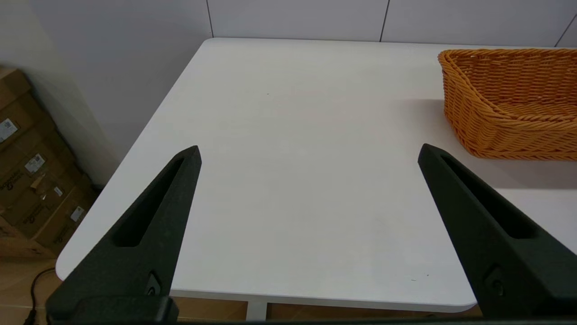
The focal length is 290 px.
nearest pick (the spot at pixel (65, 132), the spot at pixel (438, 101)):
The spot at pixel (438, 101)
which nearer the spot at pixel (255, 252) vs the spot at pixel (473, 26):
The spot at pixel (255, 252)
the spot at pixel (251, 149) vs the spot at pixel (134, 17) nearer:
The spot at pixel (251, 149)
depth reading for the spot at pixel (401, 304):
10.5 in
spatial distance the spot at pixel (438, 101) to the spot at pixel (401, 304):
15.0 in
